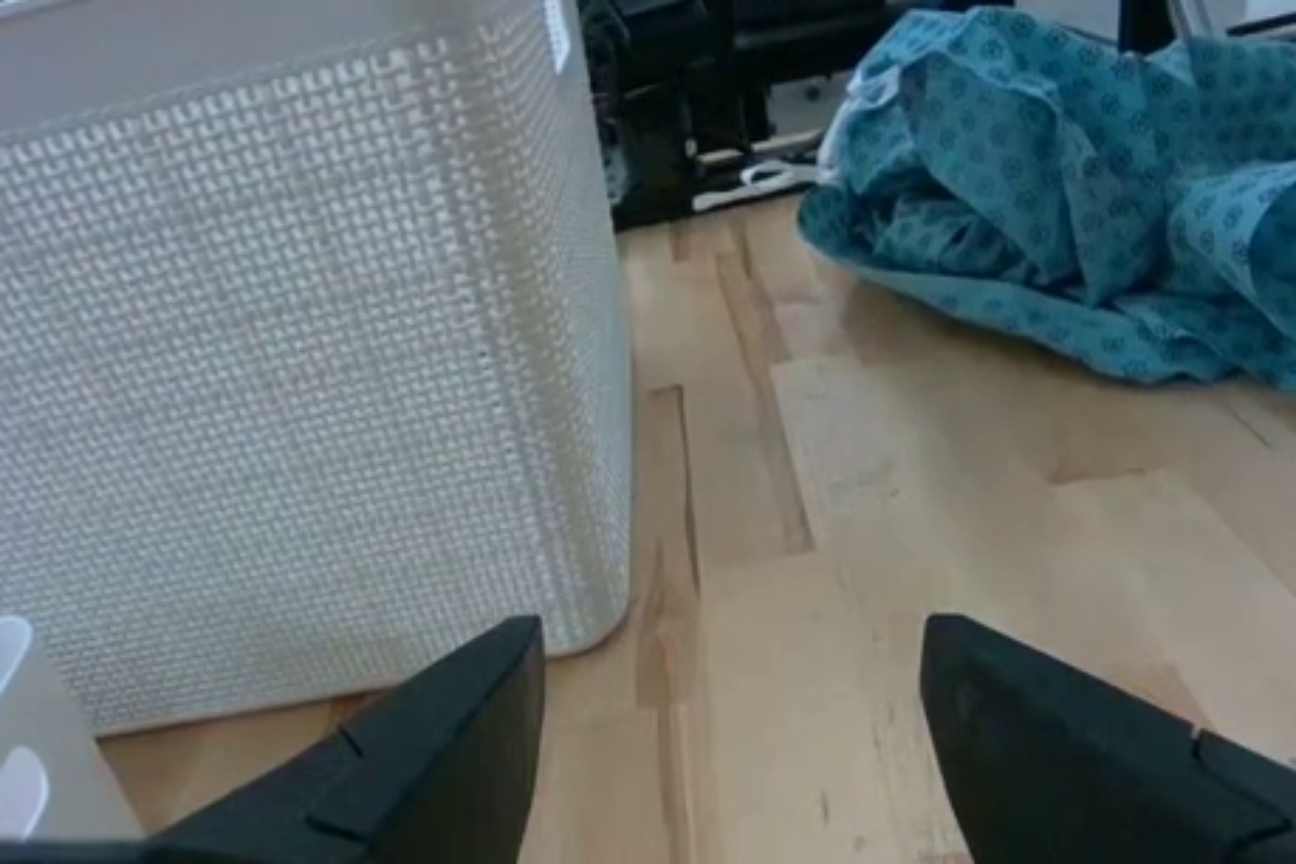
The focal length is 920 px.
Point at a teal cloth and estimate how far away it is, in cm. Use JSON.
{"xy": [1102, 196], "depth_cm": 37.7}
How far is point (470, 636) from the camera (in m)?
0.317
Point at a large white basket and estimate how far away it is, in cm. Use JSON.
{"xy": [184, 328], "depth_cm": 25.1}
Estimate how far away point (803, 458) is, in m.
0.389
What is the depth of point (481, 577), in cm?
30.2
